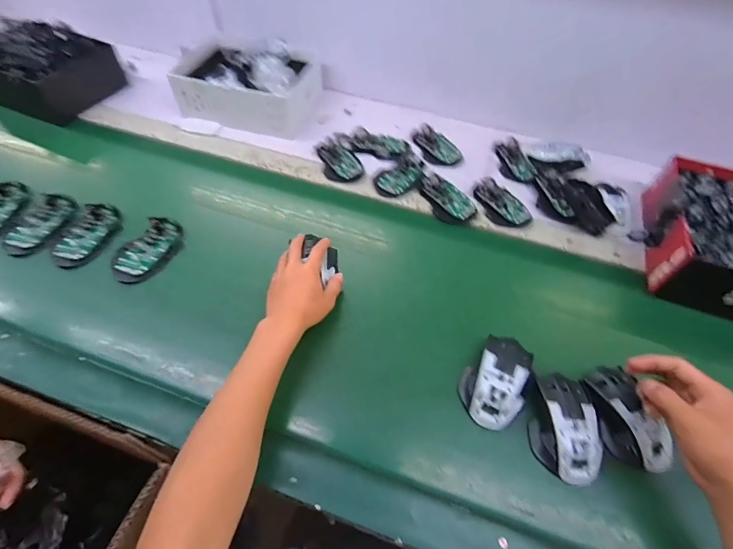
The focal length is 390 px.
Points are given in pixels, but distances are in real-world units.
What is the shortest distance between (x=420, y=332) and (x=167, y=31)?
4.138 ft

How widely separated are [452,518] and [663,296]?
447 millimetres

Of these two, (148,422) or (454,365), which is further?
(454,365)

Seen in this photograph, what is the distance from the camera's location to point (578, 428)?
421mm

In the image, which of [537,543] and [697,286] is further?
[697,286]

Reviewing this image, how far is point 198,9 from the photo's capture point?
46.94 inches

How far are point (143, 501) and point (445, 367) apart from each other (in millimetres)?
453

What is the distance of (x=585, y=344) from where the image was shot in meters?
0.581

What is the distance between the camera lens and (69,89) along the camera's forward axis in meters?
0.723

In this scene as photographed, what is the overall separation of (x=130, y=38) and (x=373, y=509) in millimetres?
1442

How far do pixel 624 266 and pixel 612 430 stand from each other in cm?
28.1

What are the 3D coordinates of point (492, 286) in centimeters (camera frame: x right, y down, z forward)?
(20.4, 1.9, 62.6)

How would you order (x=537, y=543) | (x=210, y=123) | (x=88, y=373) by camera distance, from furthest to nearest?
(x=210, y=123) → (x=88, y=373) → (x=537, y=543)

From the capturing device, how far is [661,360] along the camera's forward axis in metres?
0.401

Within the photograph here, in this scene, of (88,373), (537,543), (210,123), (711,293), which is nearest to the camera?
(537,543)

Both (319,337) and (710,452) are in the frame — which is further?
(319,337)

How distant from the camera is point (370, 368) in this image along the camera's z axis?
647 mm

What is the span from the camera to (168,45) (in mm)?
1246

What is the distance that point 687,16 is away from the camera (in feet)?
2.844

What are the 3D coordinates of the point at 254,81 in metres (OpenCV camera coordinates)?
(-0.219, -0.378, 0.754)

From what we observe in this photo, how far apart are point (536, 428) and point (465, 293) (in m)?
0.250

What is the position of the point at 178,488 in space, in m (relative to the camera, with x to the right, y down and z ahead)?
(-0.151, 0.172, 0.310)

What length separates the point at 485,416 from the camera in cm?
44.2
